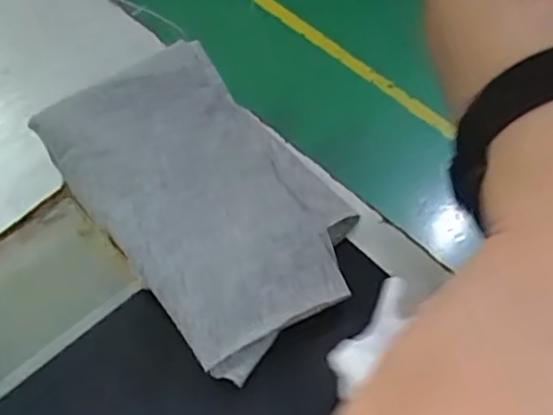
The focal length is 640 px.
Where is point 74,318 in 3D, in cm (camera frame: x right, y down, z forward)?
(-7.5, 4.1, 23.3)

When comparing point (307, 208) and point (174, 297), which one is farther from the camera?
point (307, 208)

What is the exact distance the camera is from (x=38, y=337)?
9.04 inches

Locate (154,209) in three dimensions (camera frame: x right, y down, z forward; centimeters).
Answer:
(-4.6, 0.1, 24.0)

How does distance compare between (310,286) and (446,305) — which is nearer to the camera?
(446,305)

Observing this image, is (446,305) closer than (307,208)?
Yes

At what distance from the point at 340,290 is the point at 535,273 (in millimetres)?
80

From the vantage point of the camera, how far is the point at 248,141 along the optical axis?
26.7 cm

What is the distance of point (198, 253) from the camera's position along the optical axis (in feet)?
0.755

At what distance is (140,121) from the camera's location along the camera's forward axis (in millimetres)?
262

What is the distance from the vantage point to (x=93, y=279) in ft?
0.797

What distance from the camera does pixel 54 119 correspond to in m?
0.262

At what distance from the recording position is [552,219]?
0.553 feet

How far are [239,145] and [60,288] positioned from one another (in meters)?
0.091

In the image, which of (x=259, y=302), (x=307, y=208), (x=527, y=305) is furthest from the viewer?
(x=307, y=208)

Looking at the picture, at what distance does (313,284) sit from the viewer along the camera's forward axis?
0.229 metres

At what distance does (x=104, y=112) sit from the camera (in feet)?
0.862

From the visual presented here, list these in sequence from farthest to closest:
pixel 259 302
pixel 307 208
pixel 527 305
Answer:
pixel 307 208, pixel 259 302, pixel 527 305

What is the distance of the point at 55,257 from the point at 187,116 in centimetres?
7.9

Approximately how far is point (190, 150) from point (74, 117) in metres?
0.051

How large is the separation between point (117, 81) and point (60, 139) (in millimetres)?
36

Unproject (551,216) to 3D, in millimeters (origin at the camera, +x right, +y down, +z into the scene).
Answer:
(72, 2, 169)

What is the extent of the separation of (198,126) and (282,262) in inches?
2.93
